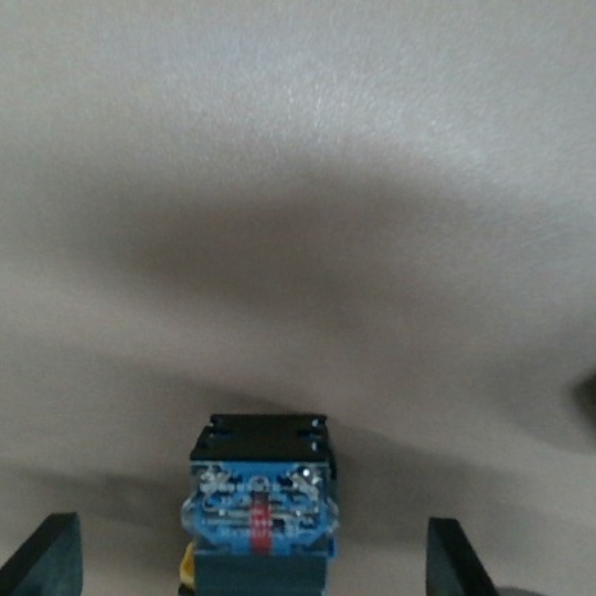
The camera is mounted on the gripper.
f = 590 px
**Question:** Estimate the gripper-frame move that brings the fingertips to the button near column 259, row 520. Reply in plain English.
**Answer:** You'd move 0.2 cm right, 1.5 cm up and 2.4 cm back.

